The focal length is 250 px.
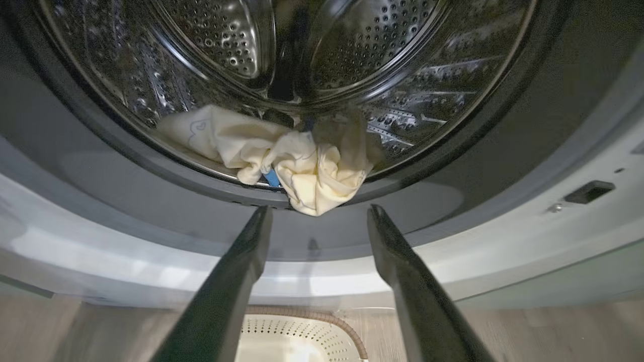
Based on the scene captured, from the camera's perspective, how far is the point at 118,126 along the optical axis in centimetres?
22.0

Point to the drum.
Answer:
[351, 56]

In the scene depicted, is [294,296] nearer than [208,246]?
No

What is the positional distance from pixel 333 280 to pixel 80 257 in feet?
0.805

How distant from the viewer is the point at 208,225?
0.786 ft

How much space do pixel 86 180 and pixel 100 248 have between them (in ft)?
0.208

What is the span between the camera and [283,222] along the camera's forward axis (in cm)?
25.4

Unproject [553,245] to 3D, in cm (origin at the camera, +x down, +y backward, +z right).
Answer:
(5.3, -18.2, 18.0)

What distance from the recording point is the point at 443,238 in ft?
0.630

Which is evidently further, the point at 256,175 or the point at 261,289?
the point at 261,289

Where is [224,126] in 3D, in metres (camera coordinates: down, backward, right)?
(-0.047, -0.233, -0.090)

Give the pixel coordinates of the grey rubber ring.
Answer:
(151, 200)

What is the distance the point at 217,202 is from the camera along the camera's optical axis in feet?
0.841

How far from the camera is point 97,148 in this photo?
200 mm

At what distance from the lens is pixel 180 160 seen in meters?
0.246

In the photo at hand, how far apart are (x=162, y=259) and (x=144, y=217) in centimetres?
5.1

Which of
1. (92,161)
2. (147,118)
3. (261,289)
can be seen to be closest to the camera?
(92,161)

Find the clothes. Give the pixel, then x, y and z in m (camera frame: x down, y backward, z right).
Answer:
[312,171], at (-0.004, -0.218, -0.007)

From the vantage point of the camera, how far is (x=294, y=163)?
0.220m

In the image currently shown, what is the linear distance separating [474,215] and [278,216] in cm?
17.6
